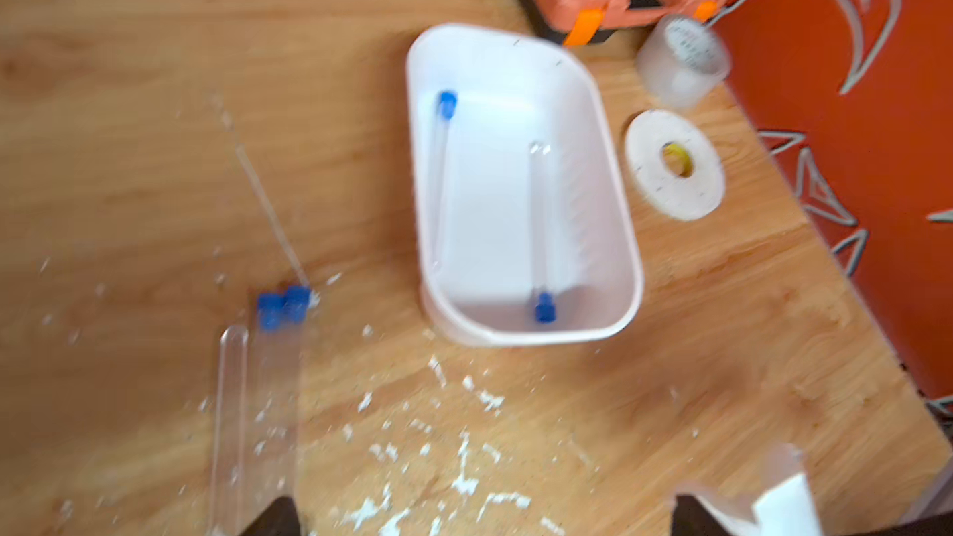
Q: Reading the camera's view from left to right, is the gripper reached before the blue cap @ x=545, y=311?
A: yes
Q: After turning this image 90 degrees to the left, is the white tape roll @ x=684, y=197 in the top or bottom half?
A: top
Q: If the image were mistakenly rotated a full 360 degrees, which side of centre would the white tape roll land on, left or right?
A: right
